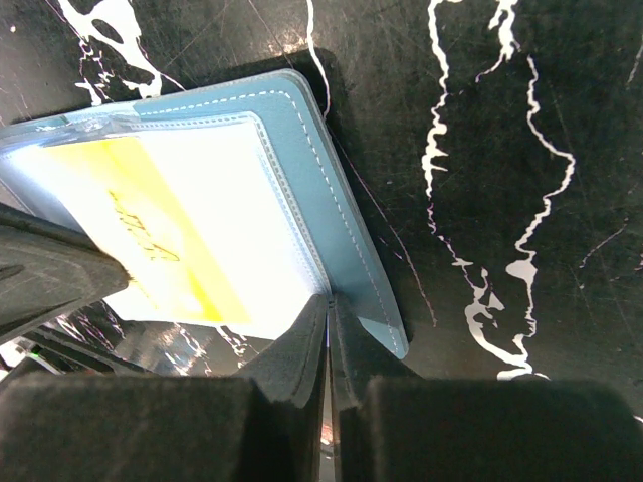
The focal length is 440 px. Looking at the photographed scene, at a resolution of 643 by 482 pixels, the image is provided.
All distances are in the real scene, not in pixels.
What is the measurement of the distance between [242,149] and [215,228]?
0.04 metres

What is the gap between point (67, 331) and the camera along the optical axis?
1.239 feet

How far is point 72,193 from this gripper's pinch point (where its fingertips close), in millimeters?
102

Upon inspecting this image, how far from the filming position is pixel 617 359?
0.368 feet

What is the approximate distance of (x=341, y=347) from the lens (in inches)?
3.71

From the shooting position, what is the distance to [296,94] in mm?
101

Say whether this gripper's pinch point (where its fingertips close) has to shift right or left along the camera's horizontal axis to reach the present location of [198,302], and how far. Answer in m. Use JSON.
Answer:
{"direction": "left", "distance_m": 0.052}

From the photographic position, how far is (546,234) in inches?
3.84

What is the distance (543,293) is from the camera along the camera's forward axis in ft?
0.36

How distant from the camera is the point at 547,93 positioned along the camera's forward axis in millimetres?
78

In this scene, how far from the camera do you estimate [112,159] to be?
0.14m

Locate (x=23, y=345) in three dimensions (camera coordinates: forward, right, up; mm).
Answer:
(461, -313, -111)

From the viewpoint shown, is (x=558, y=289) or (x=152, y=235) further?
(x=152, y=235)

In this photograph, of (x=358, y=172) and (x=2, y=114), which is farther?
(x=2, y=114)

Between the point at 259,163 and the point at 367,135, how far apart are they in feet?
0.10

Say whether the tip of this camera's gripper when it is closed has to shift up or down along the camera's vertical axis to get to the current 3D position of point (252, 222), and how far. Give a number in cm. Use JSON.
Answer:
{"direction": "up", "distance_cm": 2.6}

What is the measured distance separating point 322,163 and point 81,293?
0.12 m

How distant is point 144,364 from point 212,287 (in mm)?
208

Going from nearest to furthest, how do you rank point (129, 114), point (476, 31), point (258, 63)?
point (476, 31) < point (258, 63) < point (129, 114)

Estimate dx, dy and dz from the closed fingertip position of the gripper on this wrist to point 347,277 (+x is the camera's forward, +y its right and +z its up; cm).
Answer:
(-1.4, 0.6, 0.9)

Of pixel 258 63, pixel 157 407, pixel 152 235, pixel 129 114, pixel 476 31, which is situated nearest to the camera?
pixel 157 407

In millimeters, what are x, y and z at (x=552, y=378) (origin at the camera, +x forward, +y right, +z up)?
(129, 70, -41)

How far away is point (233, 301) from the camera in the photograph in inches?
6.64

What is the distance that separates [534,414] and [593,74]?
6.6 centimetres

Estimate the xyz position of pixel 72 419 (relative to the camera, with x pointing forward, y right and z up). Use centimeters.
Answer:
(3.2, -1.8, -1.3)

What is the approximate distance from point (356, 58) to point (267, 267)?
76mm

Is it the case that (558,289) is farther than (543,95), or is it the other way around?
(558,289)
